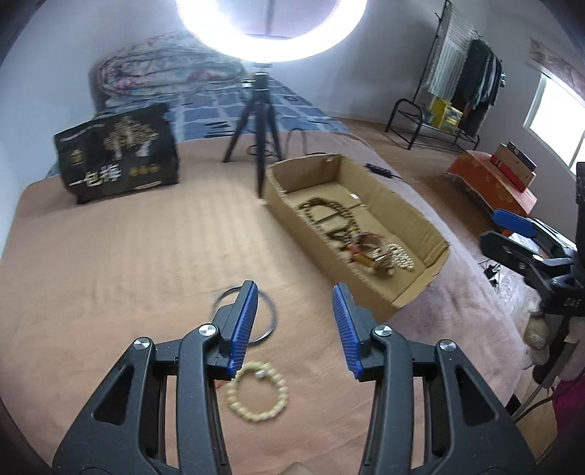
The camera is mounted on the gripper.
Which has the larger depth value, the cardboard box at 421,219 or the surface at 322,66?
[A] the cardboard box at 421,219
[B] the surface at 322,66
[B]
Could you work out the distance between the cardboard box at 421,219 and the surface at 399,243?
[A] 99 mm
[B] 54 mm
[B]
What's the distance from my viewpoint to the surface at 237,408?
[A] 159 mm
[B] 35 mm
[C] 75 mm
[A]
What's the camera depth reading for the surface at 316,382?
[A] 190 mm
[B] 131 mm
[A]
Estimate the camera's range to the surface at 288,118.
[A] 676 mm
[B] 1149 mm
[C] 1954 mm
[A]
